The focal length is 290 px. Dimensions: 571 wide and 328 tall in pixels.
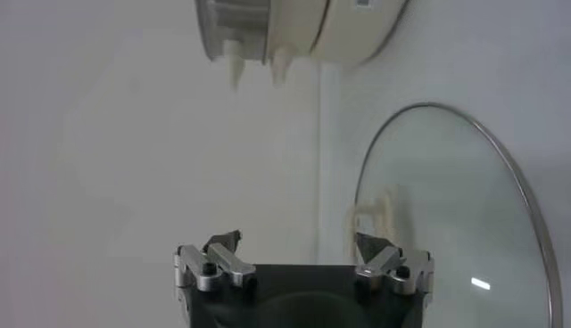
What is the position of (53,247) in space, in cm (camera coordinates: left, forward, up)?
(50.0, 62.3, -17.6)

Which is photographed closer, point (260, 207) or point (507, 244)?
point (507, 244)

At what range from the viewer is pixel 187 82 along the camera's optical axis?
0.65 m

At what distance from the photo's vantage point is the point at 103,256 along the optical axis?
630 mm

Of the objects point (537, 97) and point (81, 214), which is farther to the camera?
point (81, 214)

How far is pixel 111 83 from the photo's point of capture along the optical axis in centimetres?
63.4

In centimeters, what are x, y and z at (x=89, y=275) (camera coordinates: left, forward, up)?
(42.6, 62.7, -23.9)

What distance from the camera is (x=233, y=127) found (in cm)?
65.6

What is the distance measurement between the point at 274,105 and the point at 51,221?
21.37 inches

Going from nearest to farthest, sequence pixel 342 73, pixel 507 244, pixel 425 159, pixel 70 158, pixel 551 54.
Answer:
pixel 551 54 → pixel 507 244 → pixel 425 159 → pixel 342 73 → pixel 70 158

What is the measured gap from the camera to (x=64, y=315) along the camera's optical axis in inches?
24.53

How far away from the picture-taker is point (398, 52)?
0.34m

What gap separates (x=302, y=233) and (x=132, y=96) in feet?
1.58

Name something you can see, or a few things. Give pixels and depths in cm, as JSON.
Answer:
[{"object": "cover", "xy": [445, 223], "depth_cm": 25.6}, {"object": "steamer", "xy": [294, 31], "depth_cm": 32.3}]

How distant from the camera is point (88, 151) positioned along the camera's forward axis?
630 millimetres

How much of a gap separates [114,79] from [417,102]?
2.042ft

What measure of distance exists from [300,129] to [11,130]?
2.036 ft

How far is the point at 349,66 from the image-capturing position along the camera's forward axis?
1.582ft
